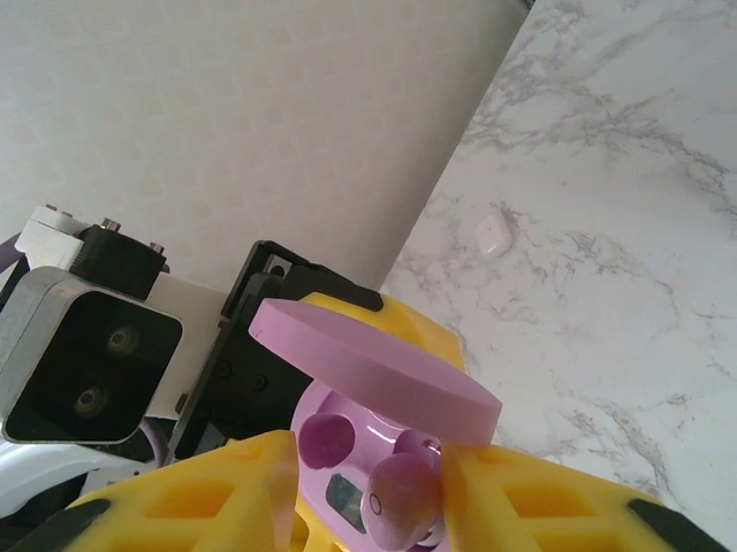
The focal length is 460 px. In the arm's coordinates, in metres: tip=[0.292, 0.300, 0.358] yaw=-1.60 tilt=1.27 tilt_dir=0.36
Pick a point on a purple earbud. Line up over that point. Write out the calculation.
Purple earbud: pixel (403, 497)
Going straight down, the gripper lands at: (381, 454)
Error right in the image ~ 0.005 m
Error up in the image ~ -0.009 m
Image right, in the arm's axes = (cos(yaw), sin(yaw)) = (cos(-1.60), sin(-1.60)) = (-0.029, -1.000)
Image up, in the arm's axes = (-sin(yaw), cos(yaw)) = (1.000, -0.029)
Move = error right * image right + error up * image up = 0.005 * (-0.029, -1.000) + (-0.009) * (1.000, -0.029) = (-0.009, -0.005) m
Goal = tip + move = (0.292, 0.300) + (-0.009, -0.005) = (0.283, 0.295) m
Length of the move = sqrt((-0.009)**2 + (-0.005)**2) = 0.010 m
Lined up before the move (within 0.02 m)? 0.010 < 0.02, so yes
